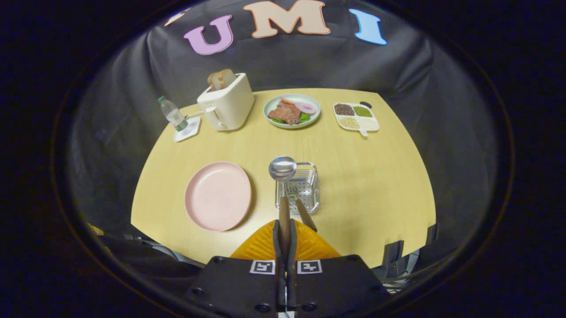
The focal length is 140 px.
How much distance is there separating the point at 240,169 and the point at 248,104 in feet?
1.048

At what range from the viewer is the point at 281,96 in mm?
533

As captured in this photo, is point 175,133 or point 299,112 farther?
point 175,133

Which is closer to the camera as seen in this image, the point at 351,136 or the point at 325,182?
the point at 325,182

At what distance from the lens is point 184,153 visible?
454 millimetres

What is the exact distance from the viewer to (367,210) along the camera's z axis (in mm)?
301

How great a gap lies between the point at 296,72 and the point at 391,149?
59.5 cm

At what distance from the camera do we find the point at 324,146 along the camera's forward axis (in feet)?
1.363

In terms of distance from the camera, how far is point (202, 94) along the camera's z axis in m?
0.367

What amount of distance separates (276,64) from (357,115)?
0.486 meters

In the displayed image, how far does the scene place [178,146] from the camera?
0.481 m

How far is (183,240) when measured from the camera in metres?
0.275

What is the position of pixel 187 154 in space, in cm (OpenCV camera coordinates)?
(-36.7, -4.3, 45.0)

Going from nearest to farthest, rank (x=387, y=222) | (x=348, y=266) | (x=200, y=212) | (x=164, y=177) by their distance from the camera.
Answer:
1. (x=348, y=266)
2. (x=387, y=222)
3. (x=200, y=212)
4. (x=164, y=177)

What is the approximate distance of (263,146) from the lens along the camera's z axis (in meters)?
0.437

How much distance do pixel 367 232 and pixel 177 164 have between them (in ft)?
2.107

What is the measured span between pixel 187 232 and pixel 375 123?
28.43 inches

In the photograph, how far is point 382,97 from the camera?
605mm

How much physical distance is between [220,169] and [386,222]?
0.480 meters

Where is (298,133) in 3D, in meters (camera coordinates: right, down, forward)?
(0.040, -0.115, 0.453)

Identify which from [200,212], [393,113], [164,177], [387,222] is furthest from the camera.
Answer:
[393,113]

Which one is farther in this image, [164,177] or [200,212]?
[164,177]

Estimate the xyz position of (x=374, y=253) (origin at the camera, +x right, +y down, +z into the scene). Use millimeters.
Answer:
(213, 244, 232)
